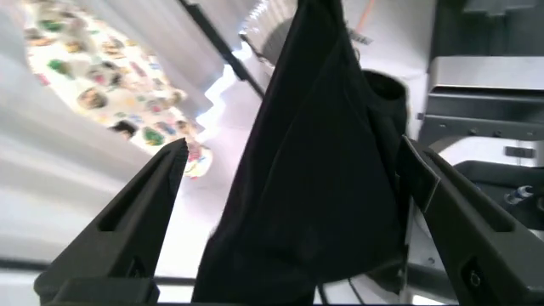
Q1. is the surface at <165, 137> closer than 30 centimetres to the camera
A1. No

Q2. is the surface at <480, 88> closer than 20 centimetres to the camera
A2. No

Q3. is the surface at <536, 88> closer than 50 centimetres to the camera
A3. Yes

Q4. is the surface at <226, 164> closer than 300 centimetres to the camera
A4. Yes

